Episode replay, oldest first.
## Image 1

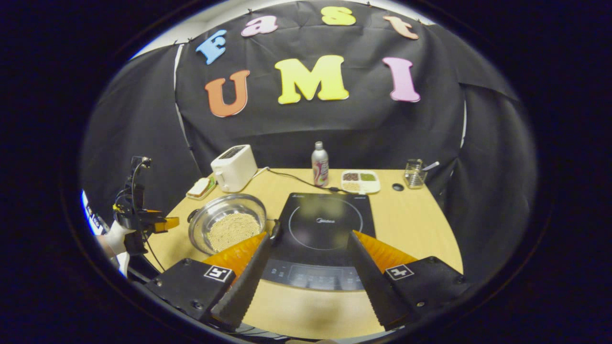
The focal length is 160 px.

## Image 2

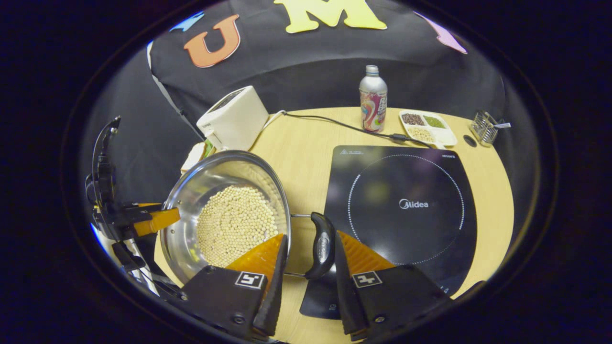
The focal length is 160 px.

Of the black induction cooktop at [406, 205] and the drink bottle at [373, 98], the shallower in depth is the black induction cooktop.
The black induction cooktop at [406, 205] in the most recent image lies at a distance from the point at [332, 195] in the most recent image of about 12.2 cm.
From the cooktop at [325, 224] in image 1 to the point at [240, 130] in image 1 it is 74.9 cm.
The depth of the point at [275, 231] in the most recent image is 19.4 cm.
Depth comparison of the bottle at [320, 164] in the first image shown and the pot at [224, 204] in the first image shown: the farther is the bottle.
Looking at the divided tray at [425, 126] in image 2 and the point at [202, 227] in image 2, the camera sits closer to the point at [202, 227] in image 2.
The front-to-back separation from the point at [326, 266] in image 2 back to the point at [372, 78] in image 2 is 12.5 cm.
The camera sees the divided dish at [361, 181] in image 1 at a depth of 61.3 cm.
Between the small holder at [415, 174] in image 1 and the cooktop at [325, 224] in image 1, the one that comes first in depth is the cooktop.
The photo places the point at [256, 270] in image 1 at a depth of 9.1 cm.
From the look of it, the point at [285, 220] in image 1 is 43.3 cm from the camera.
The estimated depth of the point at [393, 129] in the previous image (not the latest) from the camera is 65.3 cm.
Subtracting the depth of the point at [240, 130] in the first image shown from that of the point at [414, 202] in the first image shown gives -34.5 cm.
